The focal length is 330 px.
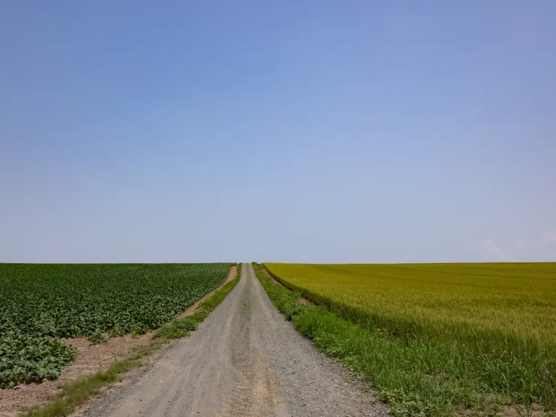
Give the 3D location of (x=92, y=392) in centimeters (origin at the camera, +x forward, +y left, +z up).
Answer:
(826, 493, -491)

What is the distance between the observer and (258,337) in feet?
49.8

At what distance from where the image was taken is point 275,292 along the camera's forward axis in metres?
34.1

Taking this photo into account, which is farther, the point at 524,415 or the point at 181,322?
the point at 181,322

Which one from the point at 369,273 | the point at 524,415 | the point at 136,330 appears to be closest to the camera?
the point at 524,415

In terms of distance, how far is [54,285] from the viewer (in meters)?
37.0

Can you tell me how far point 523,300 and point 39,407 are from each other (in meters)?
25.0

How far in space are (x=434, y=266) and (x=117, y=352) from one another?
7695 cm

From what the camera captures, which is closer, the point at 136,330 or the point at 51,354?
the point at 51,354

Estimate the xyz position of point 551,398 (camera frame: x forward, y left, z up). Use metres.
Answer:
(7.37, -5.84, -4.12)

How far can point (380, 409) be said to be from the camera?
24.2 feet

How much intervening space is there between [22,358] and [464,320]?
51.0 ft

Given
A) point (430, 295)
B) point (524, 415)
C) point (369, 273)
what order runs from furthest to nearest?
point (369, 273), point (430, 295), point (524, 415)

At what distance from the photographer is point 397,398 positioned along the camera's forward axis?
769cm

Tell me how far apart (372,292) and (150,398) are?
787 inches

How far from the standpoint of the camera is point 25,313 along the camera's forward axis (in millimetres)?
18874

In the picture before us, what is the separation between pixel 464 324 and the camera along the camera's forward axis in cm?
1191

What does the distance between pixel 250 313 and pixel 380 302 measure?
28.2 ft

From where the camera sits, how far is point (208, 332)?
16484 mm

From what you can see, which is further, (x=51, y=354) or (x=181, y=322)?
(x=181, y=322)

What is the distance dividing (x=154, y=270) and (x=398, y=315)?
231 ft

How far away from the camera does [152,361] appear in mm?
11550

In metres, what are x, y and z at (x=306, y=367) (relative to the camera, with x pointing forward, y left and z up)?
(10.65, -0.90, -5.22)
